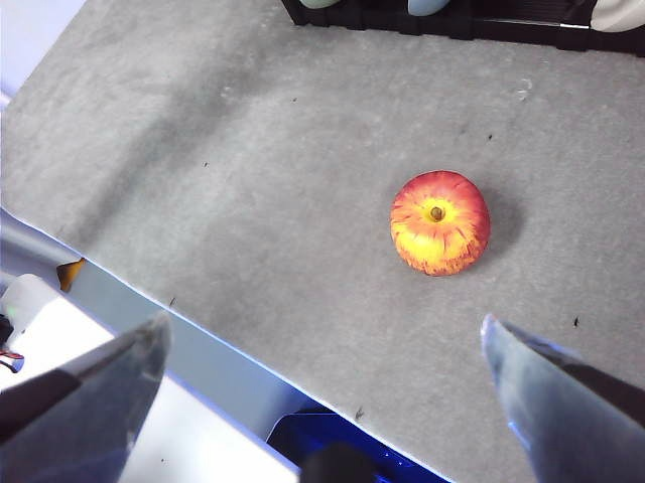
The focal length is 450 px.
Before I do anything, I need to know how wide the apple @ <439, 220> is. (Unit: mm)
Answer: approximately 65 mm
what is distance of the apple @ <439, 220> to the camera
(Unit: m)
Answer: approximately 0.304 m
